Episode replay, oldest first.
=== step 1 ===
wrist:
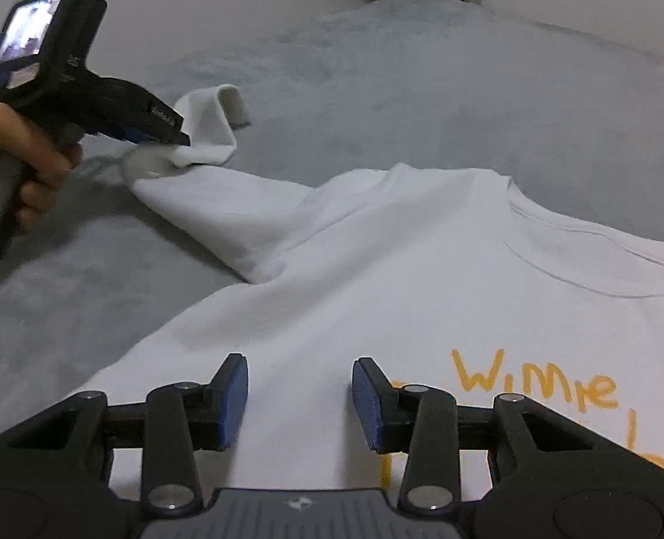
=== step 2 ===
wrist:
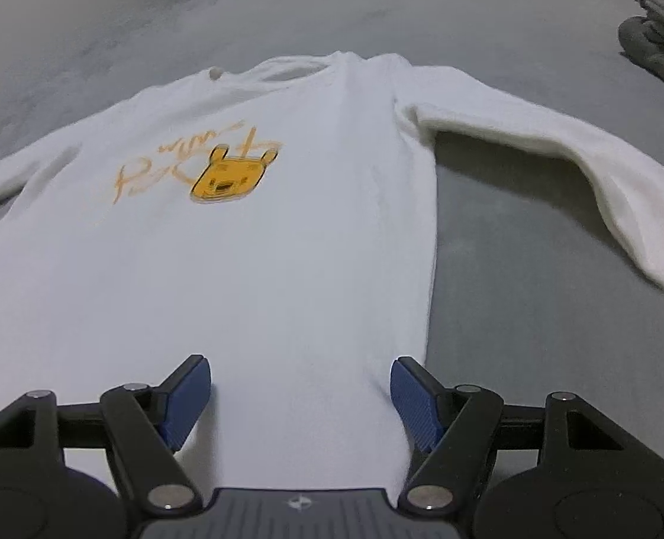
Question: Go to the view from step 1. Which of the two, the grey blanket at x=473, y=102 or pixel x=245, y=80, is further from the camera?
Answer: Pixel x=245, y=80

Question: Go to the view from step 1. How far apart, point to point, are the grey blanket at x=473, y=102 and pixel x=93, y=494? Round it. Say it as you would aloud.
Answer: Forty-nine centimetres

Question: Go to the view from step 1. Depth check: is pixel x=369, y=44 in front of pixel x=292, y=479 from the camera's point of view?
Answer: No

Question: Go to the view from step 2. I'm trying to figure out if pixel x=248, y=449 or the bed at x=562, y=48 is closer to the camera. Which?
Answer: Pixel x=248, y=449

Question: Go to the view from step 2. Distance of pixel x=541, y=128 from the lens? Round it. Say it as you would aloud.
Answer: Twenty-four centimetres

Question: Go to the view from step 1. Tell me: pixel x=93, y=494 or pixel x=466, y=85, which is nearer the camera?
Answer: Pixel x=93, y=494

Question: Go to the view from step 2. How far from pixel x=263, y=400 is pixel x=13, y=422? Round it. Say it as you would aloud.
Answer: Ten centimetres

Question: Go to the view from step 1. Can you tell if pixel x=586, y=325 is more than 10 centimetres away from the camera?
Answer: Yes

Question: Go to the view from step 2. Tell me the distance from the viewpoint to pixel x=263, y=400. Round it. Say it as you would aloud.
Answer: Sixteen centimetres

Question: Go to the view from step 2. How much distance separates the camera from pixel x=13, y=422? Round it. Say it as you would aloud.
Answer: Seven centimetres

